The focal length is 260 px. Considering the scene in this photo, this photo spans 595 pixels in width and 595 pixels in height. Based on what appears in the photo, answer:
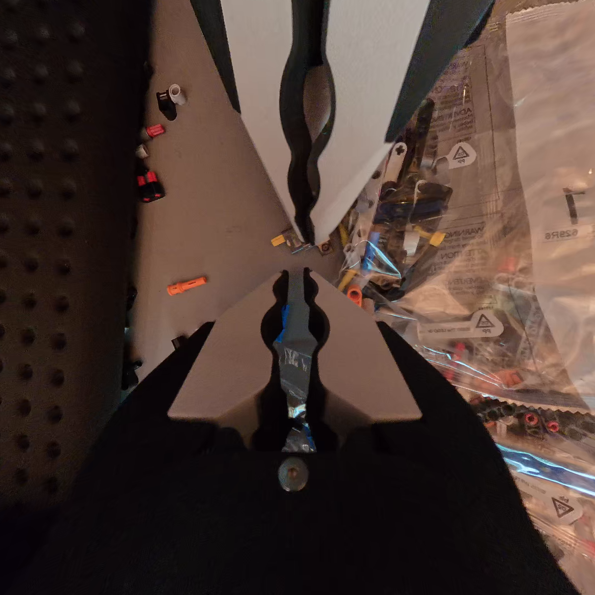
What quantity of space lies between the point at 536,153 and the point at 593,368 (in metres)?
0.107

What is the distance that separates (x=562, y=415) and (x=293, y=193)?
177mm

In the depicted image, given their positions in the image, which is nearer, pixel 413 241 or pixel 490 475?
pixel 490 475

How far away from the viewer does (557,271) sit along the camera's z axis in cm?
12.1

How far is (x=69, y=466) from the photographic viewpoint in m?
0.150

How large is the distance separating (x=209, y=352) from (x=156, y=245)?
0.400ft

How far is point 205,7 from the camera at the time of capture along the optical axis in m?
0.079

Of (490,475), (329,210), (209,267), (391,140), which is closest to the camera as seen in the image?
(490,475)

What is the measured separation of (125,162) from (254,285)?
0.107 metres

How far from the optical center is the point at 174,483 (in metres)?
0.048

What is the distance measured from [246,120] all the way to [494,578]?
0.136 m

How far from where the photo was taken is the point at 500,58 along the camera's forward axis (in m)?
0.142

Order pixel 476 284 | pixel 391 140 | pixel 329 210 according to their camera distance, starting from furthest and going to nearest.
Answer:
pixel 476 284 > pixel 329 210 > pixel 391 140

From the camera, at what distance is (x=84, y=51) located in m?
0.144

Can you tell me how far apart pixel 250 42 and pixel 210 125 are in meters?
0.097

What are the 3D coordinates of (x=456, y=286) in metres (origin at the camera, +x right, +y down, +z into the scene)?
(0.084, -0.006, 0.135)

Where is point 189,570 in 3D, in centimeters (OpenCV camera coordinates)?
(-1.6, 4.1, 3.9)

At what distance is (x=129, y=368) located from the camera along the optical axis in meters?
0.167

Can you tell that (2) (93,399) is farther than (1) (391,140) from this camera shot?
Yes

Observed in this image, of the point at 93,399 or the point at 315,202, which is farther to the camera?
the point at 93,399

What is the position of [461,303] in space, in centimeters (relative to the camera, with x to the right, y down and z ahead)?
(8.6, 0.3, 13.5)

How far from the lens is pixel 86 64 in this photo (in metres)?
0.144

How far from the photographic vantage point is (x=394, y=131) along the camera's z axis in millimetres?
81
